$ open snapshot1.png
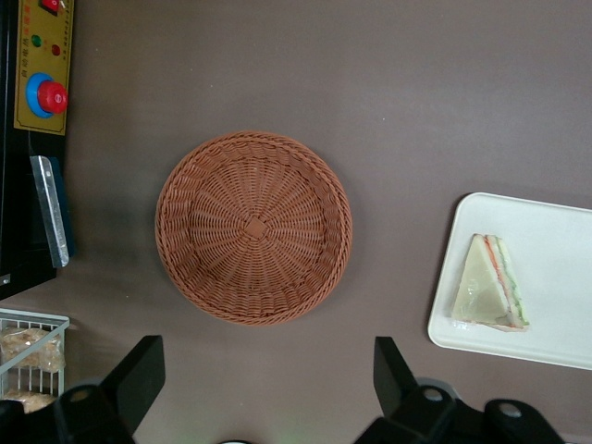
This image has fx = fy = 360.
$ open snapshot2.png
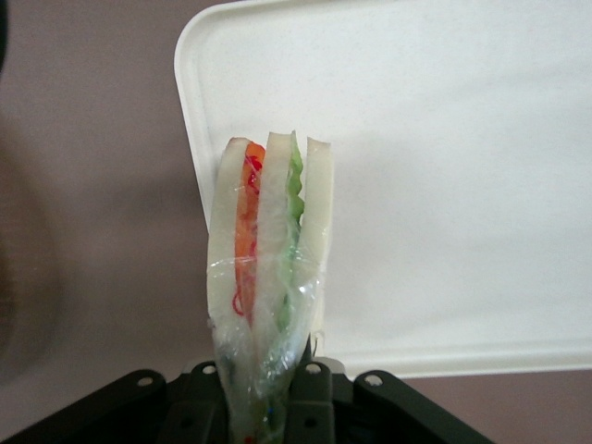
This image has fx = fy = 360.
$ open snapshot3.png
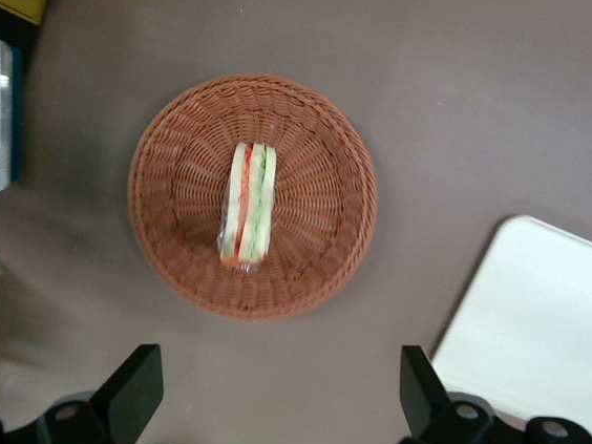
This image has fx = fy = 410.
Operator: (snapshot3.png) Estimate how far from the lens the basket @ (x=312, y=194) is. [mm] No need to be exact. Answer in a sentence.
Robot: That's 518 millimetres.
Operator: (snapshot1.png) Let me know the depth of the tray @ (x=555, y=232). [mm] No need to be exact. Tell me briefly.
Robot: Estimated at 571 millimetres.
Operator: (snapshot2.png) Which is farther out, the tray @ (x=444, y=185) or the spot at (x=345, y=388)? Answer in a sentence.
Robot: The tray @ (x=444, y=185) lies farther out.
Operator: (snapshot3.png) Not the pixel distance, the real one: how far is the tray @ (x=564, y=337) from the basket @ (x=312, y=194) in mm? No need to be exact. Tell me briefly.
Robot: About 404 millimetres apart.
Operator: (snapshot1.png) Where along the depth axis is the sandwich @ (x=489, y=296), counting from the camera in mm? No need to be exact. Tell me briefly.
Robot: 586 millimetres.
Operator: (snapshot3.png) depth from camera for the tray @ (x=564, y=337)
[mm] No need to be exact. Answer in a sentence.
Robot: The tray @ (x=564, y=337) sits about 547 millimetres away.
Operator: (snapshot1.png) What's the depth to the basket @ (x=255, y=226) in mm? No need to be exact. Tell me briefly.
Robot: Depth: 575 millimetres.
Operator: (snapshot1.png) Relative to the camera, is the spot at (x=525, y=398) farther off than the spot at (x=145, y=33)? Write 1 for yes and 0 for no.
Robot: 1
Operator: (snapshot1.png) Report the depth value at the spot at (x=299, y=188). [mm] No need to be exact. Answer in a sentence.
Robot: The depth is 559 millimetres.
